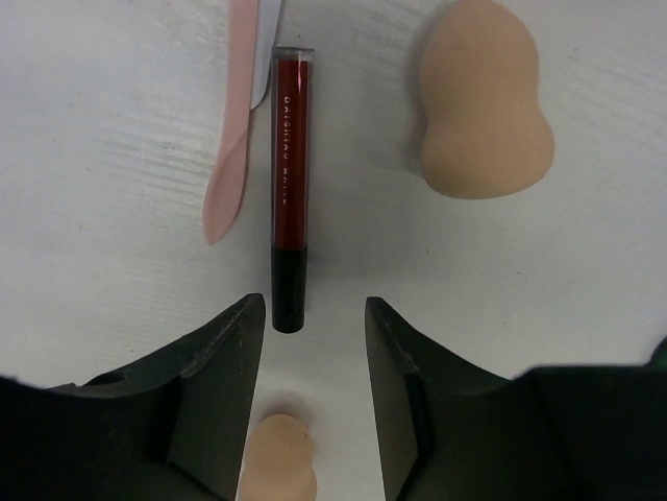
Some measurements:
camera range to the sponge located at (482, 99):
10.8 centimeters
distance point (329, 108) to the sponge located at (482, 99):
4.8 centimeters
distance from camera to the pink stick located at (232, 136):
13.6 centimeters
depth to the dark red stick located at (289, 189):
13.7 centimeters
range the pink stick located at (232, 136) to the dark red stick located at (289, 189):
2.6 centimeters
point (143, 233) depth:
15.1 centimeters
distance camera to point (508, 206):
15.4 centimeters
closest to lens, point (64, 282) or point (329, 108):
point (329, 108)
